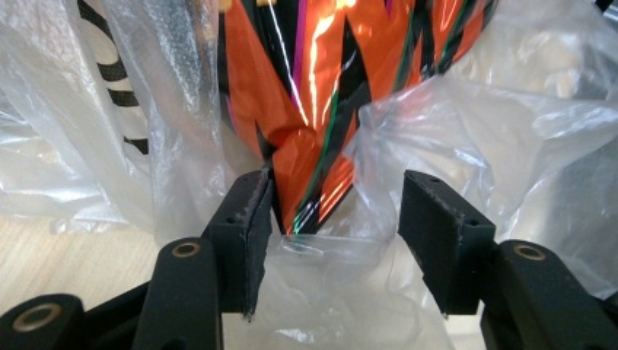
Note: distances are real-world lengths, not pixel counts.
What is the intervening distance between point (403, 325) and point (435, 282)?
63 mm

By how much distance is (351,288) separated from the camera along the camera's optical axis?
0.138 m

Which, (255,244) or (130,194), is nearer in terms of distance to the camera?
(255,244)

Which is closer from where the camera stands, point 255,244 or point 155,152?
point 255,244

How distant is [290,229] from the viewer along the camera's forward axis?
0.104m

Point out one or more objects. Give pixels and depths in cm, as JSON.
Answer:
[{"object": "chips bag", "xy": [305, 110], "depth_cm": 8.9}]

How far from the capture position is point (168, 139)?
4.74 inches

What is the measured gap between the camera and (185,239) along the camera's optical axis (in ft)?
0.218

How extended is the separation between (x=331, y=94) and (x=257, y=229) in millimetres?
42

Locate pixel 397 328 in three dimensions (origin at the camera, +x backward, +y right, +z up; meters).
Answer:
(-0.133, 0.037, -0.065)

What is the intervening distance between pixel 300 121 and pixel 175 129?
58 mm

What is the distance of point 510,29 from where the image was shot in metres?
0.170

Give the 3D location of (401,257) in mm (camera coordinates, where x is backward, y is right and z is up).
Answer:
(-132, 39, -34)

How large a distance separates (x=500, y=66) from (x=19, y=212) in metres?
0.242

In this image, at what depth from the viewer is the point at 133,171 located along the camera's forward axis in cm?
14.2

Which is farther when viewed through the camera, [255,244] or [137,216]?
[137,216]

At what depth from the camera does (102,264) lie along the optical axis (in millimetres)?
132

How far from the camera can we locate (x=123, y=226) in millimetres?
136
